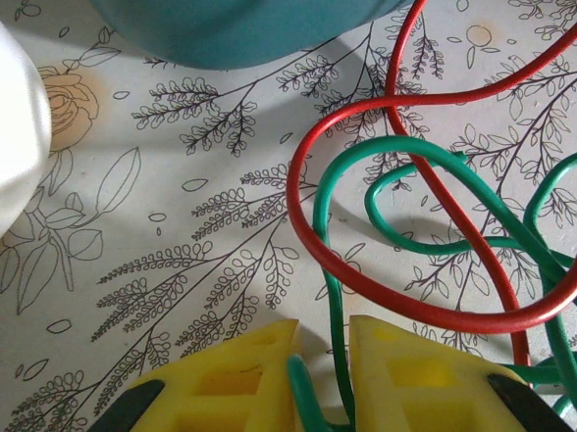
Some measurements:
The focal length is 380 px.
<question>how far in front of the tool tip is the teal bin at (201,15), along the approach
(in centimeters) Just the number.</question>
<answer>3.2</answer>
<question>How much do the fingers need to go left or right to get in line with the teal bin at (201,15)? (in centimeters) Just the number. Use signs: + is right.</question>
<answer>-3.0</answer>
